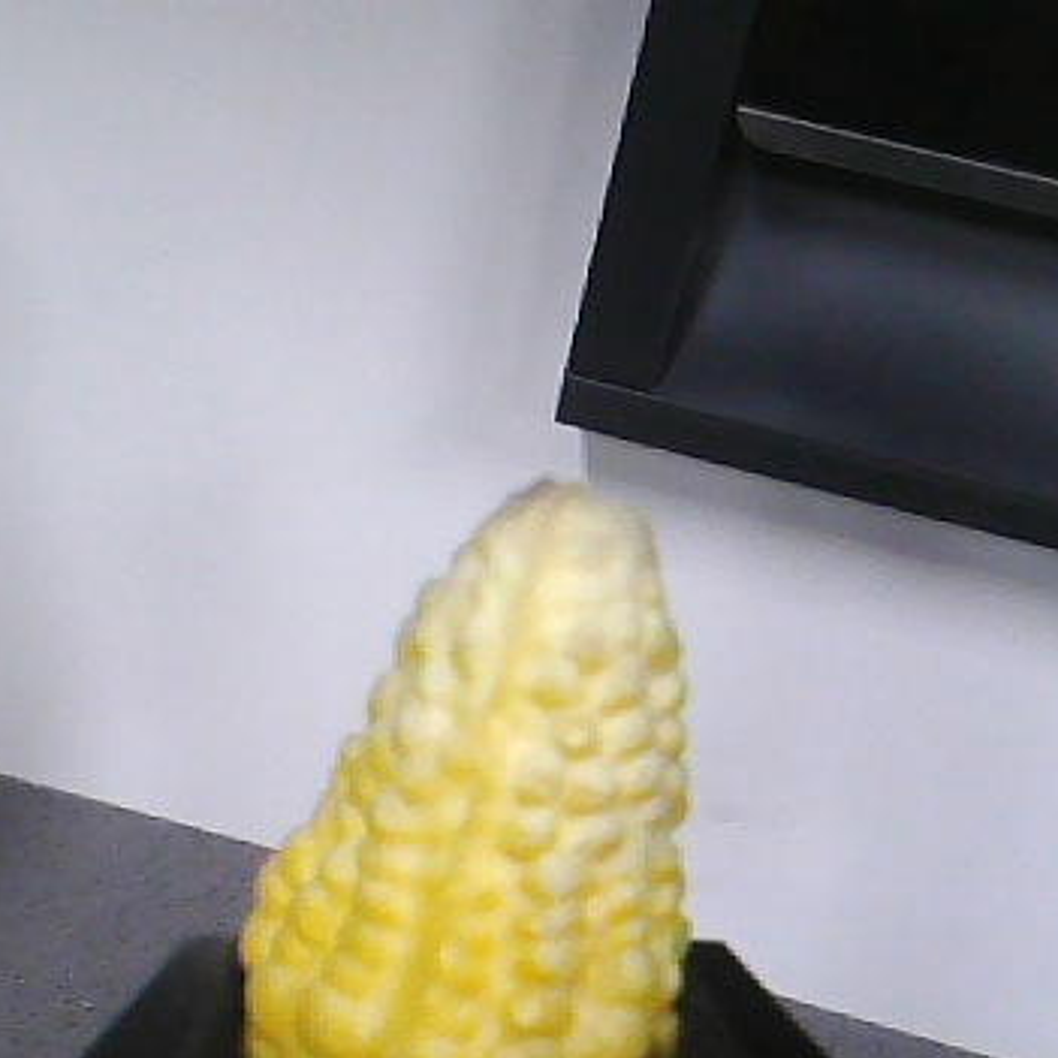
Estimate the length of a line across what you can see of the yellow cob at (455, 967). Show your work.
True span ≈ 3.2 cm
Edges: (246, 958), (676, 978)
Apparent span = sqrt((676 - 246)^2 + (978 - 958)^2) = 430 px
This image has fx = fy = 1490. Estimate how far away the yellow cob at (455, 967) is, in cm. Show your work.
Distance = focal length * true span / apparent span = 1490 * 3.2 / 430 = 11.1 cm
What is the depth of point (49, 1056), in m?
0.672
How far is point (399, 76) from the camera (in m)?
0.605
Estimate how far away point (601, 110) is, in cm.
59.8
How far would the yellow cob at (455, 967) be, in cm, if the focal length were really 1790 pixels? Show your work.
Distance = focal length * true span / apparent span = 1790 * 3.2 / 430 = 13.3 cm
